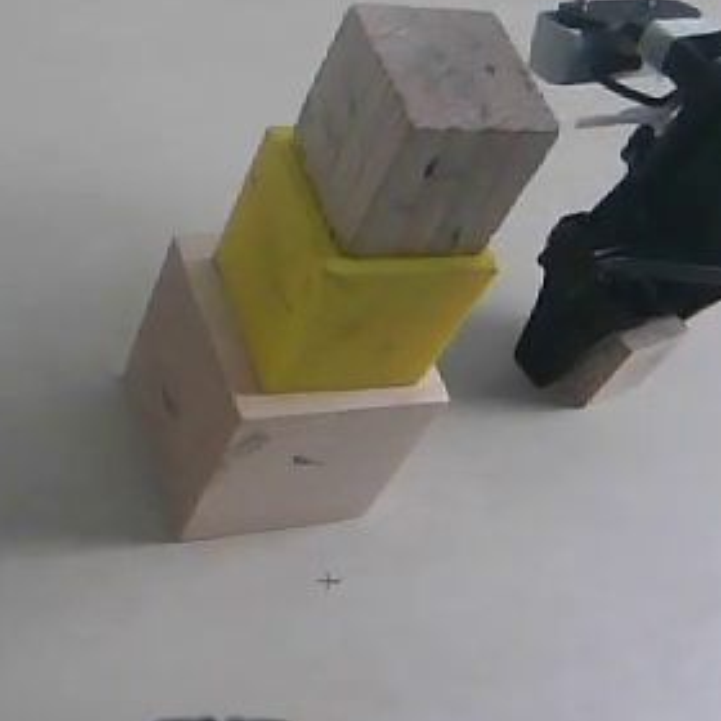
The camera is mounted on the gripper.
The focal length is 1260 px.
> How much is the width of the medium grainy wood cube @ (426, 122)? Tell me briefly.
Something like 7.6 cm.
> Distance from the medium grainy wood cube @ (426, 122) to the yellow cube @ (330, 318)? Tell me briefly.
Best guess: 7.1 cm.
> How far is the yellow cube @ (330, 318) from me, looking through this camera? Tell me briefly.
I'd say 38.4 cm.
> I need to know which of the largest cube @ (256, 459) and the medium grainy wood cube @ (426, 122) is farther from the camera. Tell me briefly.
I'd go with the largest cube.
